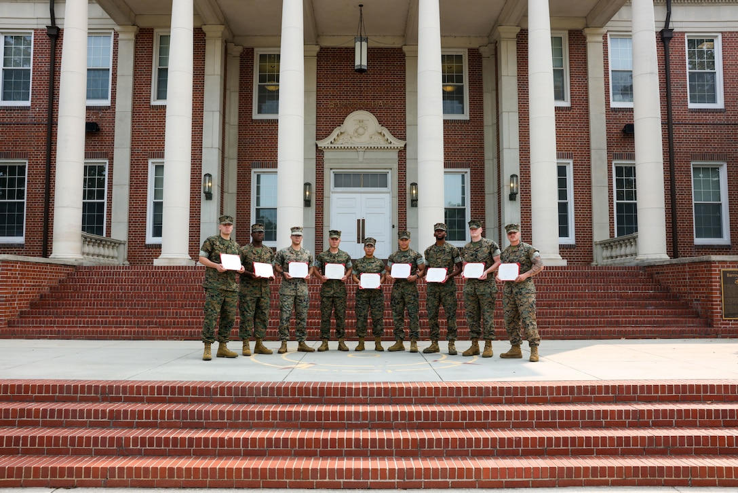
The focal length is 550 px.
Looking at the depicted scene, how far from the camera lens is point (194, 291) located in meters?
12.2

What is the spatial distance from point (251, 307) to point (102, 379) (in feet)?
9.28

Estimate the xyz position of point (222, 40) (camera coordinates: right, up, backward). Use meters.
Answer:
(-4.93, 6.94, -18.53)

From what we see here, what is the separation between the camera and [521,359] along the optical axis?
26.7 ft

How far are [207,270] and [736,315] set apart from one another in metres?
10.3

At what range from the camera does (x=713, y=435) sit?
5.30 metres

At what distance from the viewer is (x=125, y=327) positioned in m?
10.9

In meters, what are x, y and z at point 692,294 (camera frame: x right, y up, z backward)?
(6.93, -1.02, -11.76)

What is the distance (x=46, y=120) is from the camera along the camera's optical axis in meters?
18.6

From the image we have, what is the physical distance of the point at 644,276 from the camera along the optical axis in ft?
43.2

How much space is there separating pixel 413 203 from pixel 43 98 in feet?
42.9

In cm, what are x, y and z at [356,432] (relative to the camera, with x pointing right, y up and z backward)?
(-12, -182, -539)

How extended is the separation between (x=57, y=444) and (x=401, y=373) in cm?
378

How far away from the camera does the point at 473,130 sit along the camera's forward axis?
63.3 feet

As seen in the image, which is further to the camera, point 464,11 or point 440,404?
point 464,11

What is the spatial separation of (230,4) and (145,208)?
7086 mm

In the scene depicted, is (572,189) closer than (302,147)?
No

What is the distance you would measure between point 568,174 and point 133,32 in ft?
50.6

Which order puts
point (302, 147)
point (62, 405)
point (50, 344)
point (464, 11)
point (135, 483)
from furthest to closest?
point (464, 11) → point (302, 147) → point (50, 344) → point (62, 405) → point (135, 483)

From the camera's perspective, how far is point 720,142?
1878 centimetres

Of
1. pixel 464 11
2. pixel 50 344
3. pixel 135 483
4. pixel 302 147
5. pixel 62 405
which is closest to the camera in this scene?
pixel 135 483

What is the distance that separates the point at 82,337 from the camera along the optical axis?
10727 millimetres

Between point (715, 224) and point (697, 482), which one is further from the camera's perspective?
point (715, 224)
